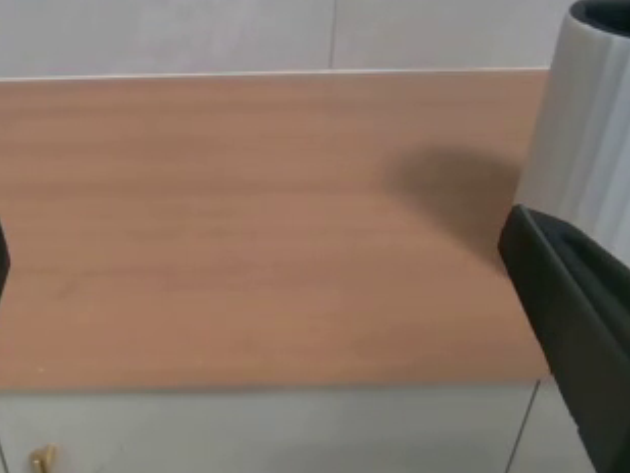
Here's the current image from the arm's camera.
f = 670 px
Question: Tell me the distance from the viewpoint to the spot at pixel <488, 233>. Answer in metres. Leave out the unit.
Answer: 0.596

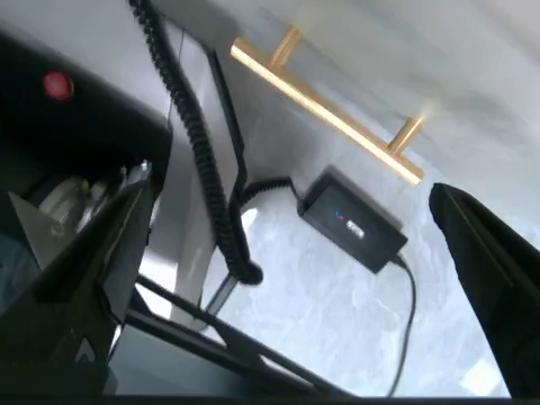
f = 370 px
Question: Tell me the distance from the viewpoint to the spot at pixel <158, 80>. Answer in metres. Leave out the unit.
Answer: 0.405

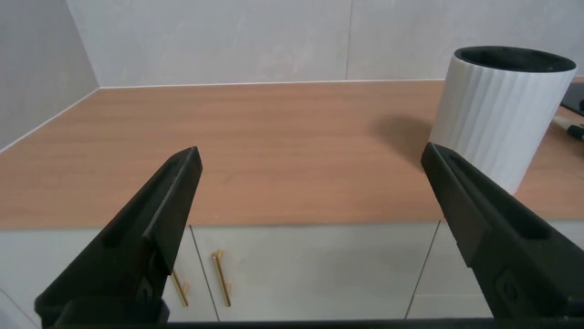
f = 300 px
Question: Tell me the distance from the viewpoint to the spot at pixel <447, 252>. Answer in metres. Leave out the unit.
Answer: 0.523

